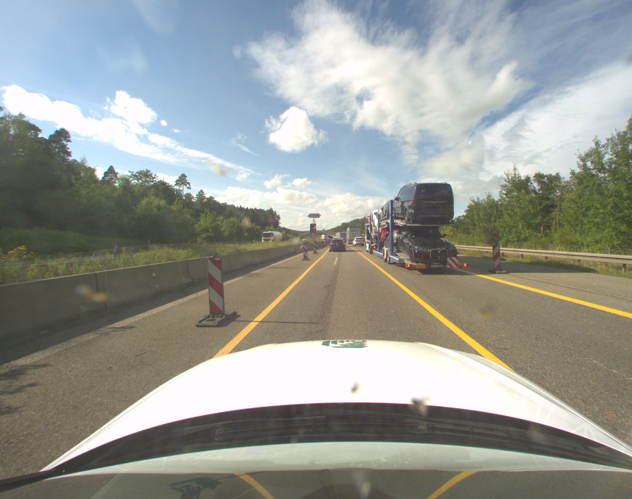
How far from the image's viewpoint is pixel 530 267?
1219 centimetres

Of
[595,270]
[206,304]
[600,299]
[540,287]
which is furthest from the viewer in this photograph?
[595,270]

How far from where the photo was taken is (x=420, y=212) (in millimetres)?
10938

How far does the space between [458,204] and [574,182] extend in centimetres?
2010

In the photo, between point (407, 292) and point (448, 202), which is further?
point (448, 202)

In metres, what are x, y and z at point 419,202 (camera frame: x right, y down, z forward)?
(4.33, -1.90, 10.89)

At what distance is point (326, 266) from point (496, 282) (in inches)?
322

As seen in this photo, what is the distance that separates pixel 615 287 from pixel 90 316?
13.2 m

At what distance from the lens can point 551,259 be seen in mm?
13006

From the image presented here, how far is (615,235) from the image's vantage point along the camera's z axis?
19073 millimetres

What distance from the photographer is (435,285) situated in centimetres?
833

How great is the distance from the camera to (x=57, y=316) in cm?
563

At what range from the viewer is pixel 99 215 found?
152ft

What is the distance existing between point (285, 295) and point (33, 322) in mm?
4617

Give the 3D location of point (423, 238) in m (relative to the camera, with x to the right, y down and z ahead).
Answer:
(4.74, -0.50, 11.54)

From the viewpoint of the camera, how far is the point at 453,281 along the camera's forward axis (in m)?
9.11

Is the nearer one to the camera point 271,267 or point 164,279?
point 164,279

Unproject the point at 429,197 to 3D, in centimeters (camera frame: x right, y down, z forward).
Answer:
(471, -210, 1077)

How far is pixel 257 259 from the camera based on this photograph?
17419 millimetres

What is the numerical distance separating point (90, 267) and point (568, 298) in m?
11.4

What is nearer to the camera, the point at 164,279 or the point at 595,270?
the point at 164,279

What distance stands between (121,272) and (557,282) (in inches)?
497

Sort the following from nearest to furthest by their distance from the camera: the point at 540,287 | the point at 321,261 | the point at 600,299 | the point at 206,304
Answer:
the point at 206,304
the point at 600,299
the point at 540,287
the point at 321,261
